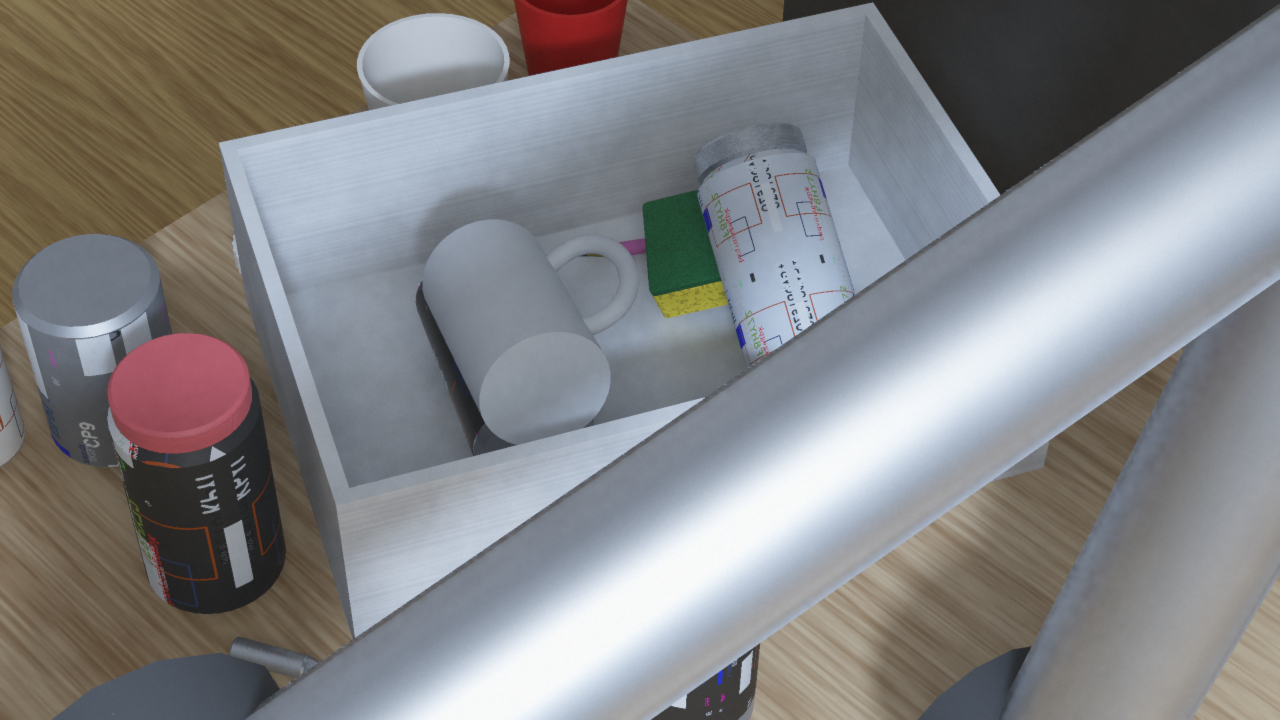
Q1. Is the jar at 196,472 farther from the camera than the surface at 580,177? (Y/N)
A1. N

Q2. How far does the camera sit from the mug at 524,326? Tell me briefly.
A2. 103.0cm, roughly.

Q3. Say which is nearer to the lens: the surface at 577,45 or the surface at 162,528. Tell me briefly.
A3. I'd say the surface at 162,528.

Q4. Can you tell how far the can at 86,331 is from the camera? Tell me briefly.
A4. Close to 108.6cm.

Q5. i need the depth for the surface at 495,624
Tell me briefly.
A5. I'd say 58.6cm.

